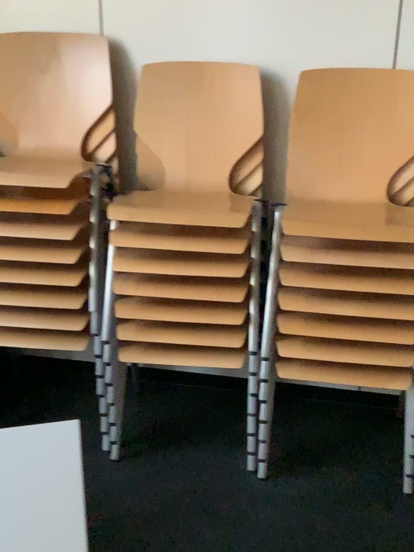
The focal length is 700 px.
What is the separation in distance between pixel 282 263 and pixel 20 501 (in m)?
1.17

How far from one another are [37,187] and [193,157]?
1.88 ft

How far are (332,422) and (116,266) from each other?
111cm

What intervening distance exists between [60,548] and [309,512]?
1.31 m

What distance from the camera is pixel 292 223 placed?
215cm

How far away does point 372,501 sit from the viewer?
7.47 feet

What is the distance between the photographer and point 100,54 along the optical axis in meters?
2.44

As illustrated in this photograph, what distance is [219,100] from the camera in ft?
7.77

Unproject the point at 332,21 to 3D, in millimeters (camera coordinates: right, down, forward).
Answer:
(411, -834, 2291)

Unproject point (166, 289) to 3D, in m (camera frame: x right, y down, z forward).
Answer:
(-0.12, 0.04, 2.16)

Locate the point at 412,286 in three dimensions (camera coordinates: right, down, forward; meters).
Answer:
(0.62, 0.03, 2.10)

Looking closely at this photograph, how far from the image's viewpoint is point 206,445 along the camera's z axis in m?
2.56

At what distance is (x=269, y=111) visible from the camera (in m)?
2.45

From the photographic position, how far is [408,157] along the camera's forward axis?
2.29 m

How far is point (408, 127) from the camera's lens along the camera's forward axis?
227 cm

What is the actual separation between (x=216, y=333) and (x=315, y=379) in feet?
1.12

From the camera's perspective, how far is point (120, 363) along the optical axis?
7.74 feet
